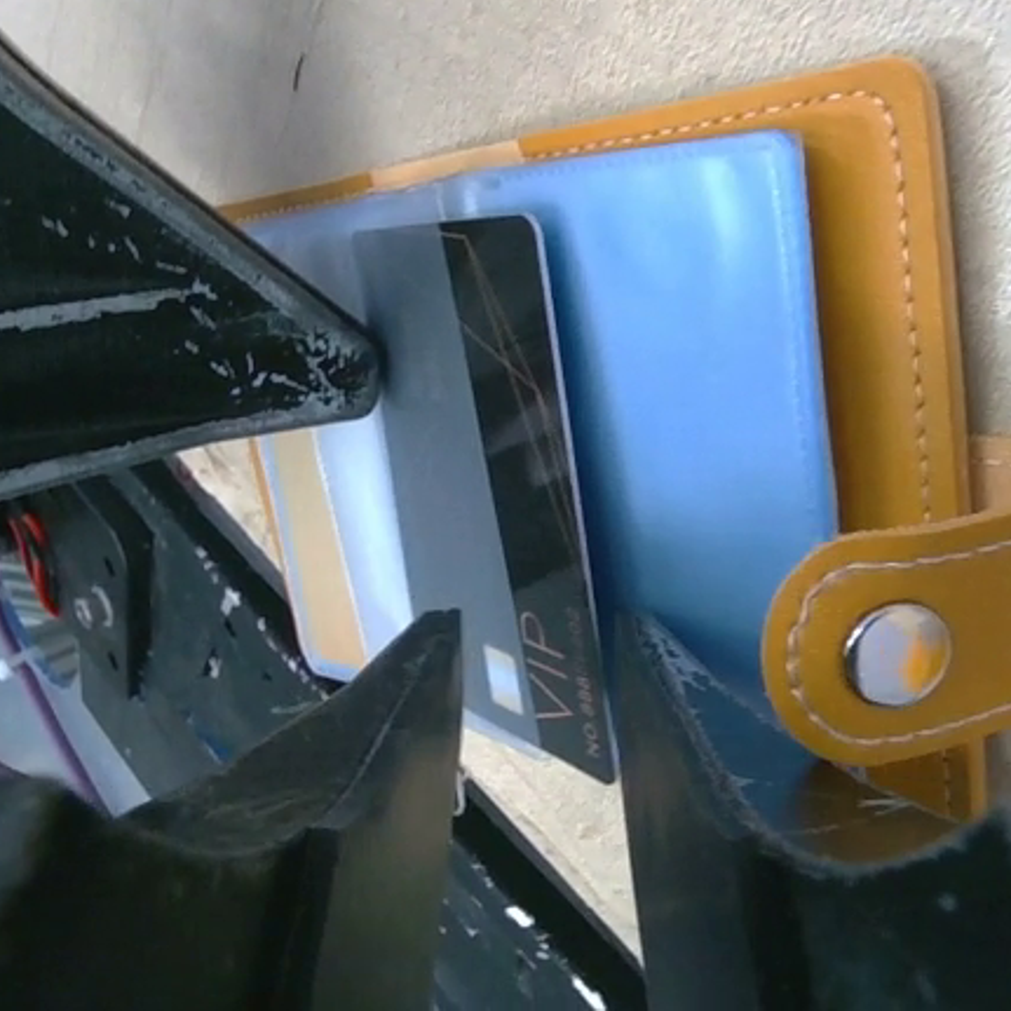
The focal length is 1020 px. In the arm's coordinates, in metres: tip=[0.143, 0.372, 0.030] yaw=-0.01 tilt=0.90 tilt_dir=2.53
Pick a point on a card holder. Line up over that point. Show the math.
Card holder: at (932, 528)
Going straight down, the gripper lands at: (566, 627)
Offset right in the picture ≈ 0.060 m
Offset up in the picture ≈ 0.040 m
Picture right, in the arm's axes = (cos(yaw), sin(yaw)) = (cos(-0.01), sin(-0.01)) = (1.000, -0.010)
Picture up, in the arm's axes = (-sin(yaw), cos(yaw)) = (0.010, 1.000)
Move = offset right · picture right + offset up · picture up = 0.060 · (1.000, -0.010) + 0.040 · (0.010, 1.000) = (0.060, 0.039) m
Target = tip + move = (0.143, 0.372) + (0.060, 0.039) = (0.203, 0.411) m
Distance to move = √(0.060² + 0.039²) = 0.072 m
Lined up before the move (within 0.02 m)? 0.072 ≥ 0.02, so no
